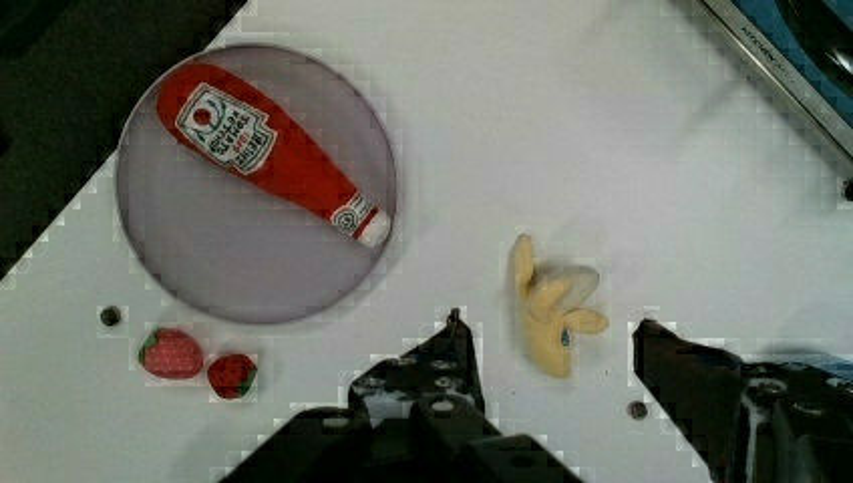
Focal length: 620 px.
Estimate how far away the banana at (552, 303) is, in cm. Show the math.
Actual size ≈ 6.5 cm
Edges: (518, 311), (589, 296)
Apparent size = sqrt((589 - 518)^2 + (311 - 296)^2) = 73 px
Distance from the camera = focal length * actual size / apparent size = 620 * 6.5 / 73 = 55.2 cm
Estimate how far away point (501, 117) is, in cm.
55.6
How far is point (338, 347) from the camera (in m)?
0.556
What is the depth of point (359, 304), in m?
0.555
